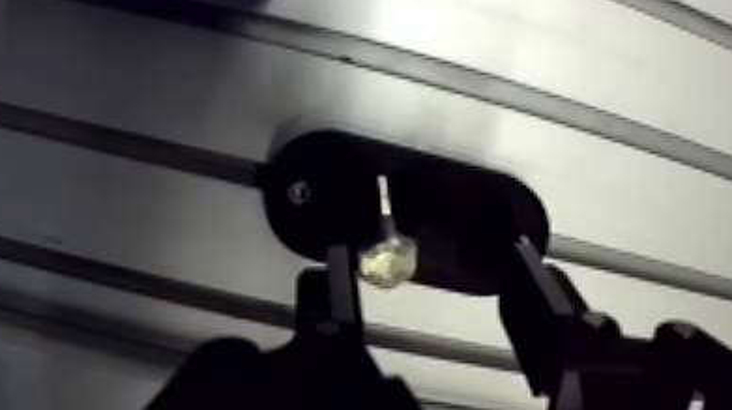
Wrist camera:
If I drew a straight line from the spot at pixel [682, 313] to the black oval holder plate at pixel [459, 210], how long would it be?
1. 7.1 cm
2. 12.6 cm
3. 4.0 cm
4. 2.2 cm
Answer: 2. 12.6 cm
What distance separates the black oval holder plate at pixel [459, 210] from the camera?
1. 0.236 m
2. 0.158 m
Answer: 1. 0.236 m
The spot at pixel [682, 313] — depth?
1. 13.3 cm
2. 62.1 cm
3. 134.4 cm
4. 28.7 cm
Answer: 4. 28.7 cm
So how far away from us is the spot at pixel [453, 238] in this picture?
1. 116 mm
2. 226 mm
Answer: 2. 226 mm
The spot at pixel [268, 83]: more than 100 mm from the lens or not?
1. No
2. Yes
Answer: 2. Yes
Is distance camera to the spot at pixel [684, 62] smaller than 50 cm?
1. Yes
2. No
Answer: 1. Yes
